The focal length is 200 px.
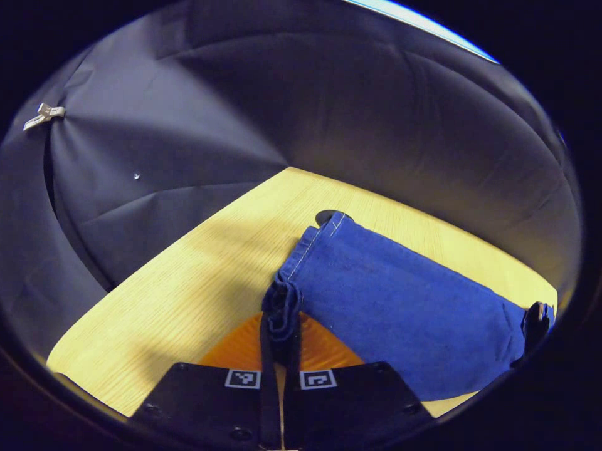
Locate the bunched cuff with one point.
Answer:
(283,303)

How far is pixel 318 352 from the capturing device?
8.0cm

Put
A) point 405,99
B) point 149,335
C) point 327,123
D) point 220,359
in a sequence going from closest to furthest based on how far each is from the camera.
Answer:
point 220,359
point 149,335
point 405,99
point 327,123

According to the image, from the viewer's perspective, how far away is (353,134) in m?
0.26

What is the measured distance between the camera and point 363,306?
15.4 centimetres

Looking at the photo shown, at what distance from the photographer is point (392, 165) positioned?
0.27 metres

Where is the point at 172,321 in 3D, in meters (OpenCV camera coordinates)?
(-0.115, 0.101, 0.136)

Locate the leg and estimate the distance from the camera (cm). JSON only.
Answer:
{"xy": [402, 313], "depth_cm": 14.8}

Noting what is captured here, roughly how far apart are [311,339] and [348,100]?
0.29 meters

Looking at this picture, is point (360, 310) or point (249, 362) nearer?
point (249, 362)

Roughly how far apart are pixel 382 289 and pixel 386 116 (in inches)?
9.25

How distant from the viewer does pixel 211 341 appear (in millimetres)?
130

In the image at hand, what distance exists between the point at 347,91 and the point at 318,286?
26.1 centimetres

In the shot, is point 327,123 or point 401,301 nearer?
point 401,301

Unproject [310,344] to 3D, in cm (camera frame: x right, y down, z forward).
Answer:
(0.6, 7.1, 8.9)

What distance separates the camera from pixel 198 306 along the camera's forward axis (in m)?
0.15

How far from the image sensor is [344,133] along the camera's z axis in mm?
259

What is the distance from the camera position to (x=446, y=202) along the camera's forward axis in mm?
275

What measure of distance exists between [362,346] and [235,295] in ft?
0.41
